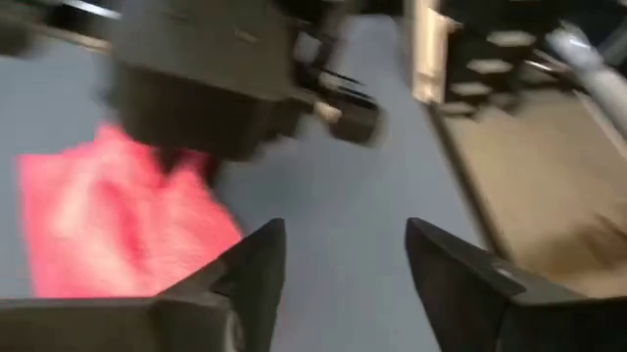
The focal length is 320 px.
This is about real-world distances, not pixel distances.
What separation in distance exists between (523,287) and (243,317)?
56 mm

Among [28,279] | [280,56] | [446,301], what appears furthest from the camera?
[28,279]

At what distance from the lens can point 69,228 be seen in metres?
0.190

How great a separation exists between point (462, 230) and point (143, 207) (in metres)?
0.220

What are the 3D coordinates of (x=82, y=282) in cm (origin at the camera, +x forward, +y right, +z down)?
(17.8, -13.2, 5.8)

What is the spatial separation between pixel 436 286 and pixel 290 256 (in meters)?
0.132

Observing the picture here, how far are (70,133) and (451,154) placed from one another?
11.37 inches

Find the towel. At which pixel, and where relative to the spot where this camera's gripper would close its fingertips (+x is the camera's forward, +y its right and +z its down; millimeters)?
[119,225], offset (86, -133, 10)

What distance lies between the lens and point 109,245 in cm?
18.8

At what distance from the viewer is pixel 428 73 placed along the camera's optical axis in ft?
0.900

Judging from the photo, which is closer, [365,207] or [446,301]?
[446,301]

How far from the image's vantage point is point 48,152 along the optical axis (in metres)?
0.213

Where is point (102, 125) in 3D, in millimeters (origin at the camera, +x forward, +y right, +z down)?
(227, -154, -39)

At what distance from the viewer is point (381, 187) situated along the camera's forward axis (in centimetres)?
23.9

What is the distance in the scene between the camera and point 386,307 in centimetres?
19.8

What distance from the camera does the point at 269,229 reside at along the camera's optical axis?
96 mm

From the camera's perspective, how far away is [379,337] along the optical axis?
0.189 m

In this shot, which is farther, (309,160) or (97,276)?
(309,160)
